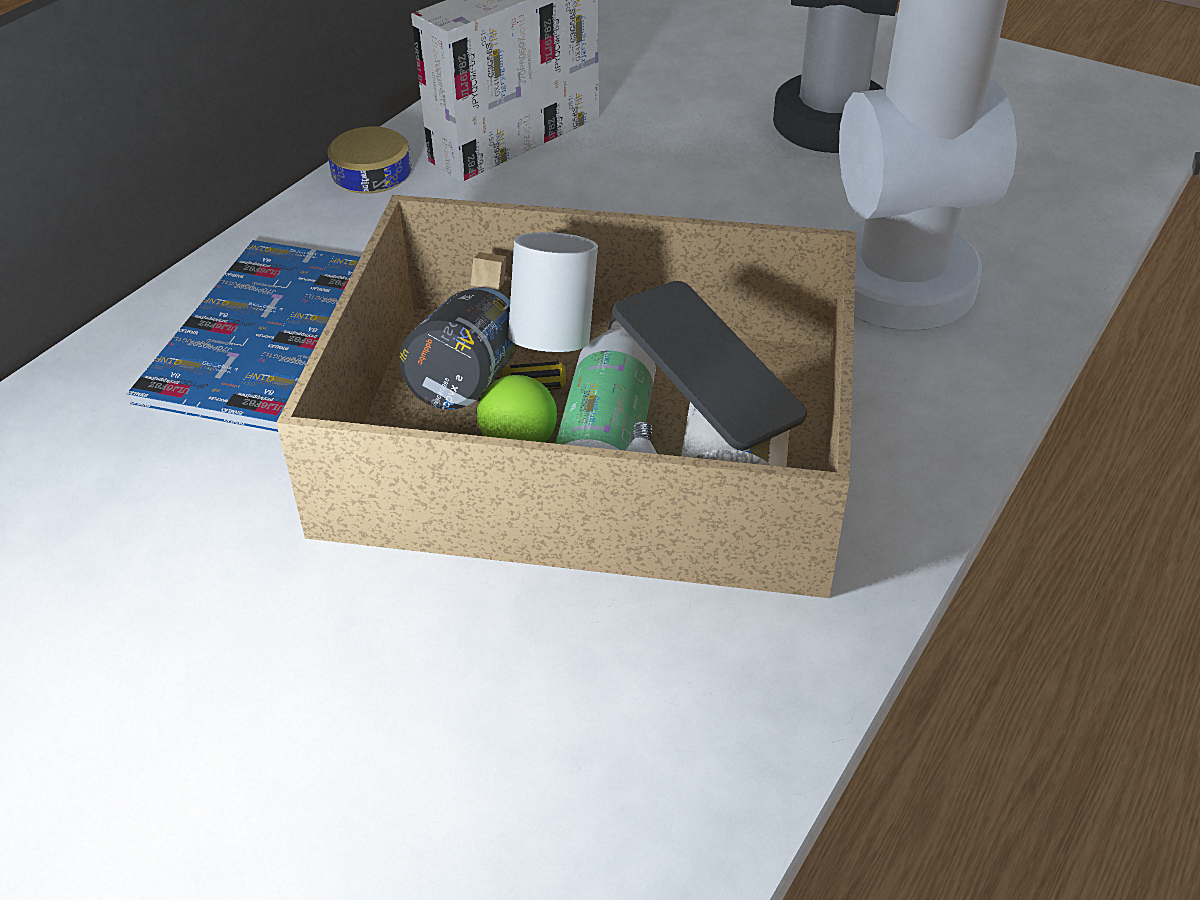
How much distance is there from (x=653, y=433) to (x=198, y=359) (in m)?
0.407

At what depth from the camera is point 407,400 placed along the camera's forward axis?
1103 millimetres

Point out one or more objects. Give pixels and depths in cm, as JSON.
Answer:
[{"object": "block", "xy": [488, 270], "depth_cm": 109.2}, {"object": "book", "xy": [248, 337], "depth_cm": 115.4}]

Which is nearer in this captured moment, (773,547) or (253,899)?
(253,899)

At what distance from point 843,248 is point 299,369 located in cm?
47.7

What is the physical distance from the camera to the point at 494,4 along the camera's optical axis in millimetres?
1289

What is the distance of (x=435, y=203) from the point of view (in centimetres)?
111.4

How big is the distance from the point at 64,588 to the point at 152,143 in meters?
0.572

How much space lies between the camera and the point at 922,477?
3.389ft

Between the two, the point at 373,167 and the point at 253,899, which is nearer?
the point at 253,899

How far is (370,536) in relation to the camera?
978 millimetres

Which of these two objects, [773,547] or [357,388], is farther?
[357,388]

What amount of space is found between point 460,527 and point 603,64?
80.0 cm

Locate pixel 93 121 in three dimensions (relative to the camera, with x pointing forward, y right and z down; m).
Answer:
(1.266, -0.497, -0.323)

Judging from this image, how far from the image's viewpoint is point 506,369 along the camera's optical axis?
1.097 metres

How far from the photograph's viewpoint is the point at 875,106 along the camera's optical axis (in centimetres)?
106.6

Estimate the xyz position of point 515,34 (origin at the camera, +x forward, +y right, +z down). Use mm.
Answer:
(1308, -86, -422)

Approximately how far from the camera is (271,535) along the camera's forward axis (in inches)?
39.15
